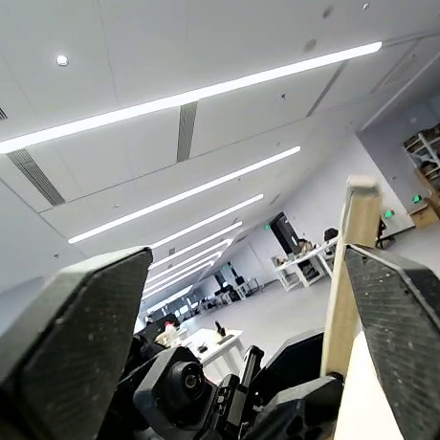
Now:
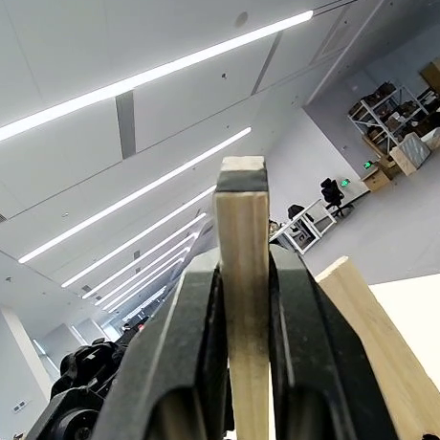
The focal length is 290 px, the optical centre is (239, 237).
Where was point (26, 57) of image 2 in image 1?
[111, 62]
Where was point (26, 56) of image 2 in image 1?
[111, 62]
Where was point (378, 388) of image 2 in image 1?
on the gripper
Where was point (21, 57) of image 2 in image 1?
[107, 62]
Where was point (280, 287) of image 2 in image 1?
on the gripper
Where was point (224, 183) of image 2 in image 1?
moved
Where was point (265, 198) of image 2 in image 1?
moved
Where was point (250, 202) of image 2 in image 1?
moved
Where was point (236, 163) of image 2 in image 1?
moved
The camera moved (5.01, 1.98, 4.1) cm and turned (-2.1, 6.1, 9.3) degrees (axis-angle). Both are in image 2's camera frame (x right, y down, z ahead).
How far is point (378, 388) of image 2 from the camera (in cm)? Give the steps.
Same point in image 1: it moves with the camera, so can't triangulate
Depth ≈ 5.3 cm
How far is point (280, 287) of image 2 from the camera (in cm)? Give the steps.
Same point in image 1: it moves with the camera, so can't triangulate
Depth ≈ 7.1 cm
